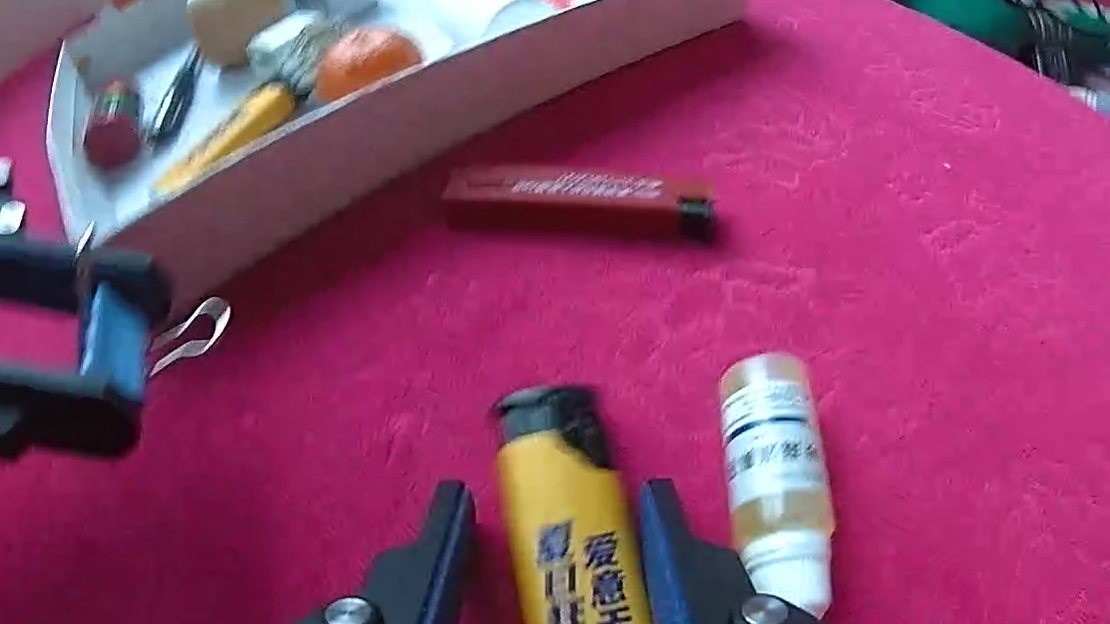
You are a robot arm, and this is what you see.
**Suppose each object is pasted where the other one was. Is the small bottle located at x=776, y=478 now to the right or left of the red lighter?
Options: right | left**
left

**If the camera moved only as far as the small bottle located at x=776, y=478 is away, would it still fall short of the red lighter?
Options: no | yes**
yes

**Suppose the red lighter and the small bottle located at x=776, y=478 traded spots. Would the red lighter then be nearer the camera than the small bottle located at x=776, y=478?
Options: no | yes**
yes

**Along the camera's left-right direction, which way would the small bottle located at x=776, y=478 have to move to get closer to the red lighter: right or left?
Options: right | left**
left

